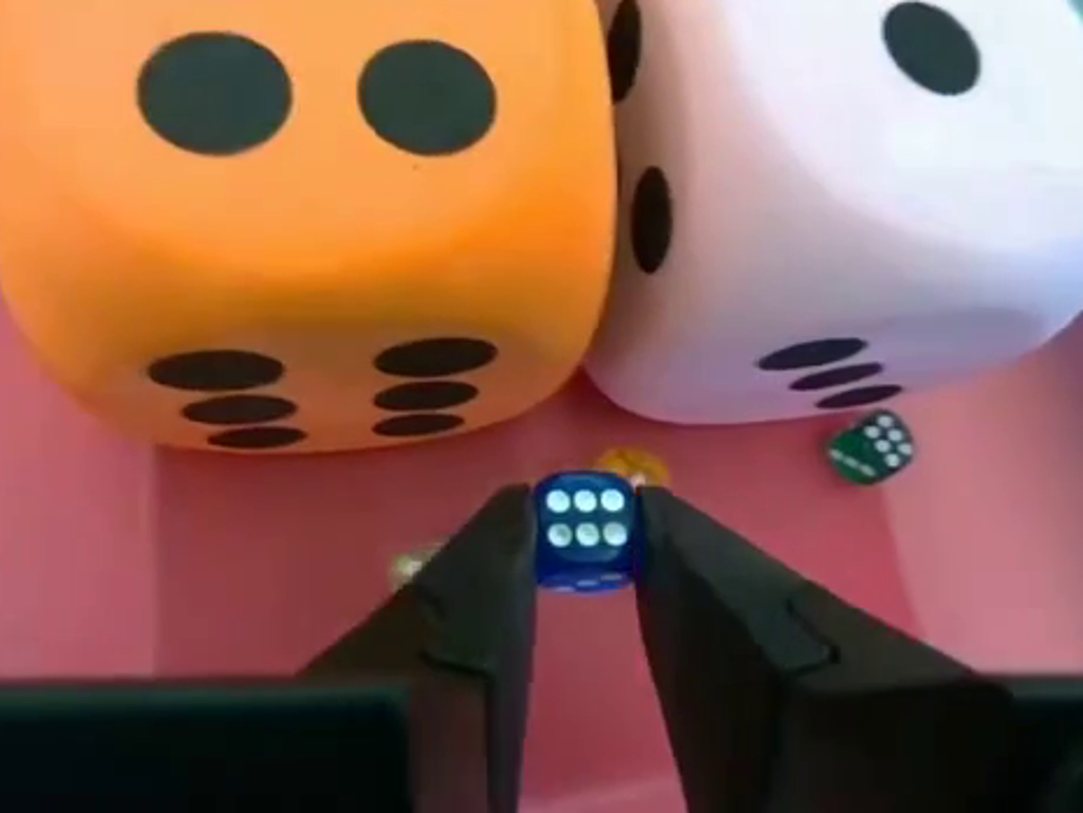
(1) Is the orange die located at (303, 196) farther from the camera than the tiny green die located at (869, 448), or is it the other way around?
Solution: the tiny green die
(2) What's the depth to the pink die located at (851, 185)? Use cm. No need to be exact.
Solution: 11 cm
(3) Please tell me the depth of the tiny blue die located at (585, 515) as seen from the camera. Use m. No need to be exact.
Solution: 0.10 m
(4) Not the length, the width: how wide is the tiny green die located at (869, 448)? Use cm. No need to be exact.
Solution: 2 cm
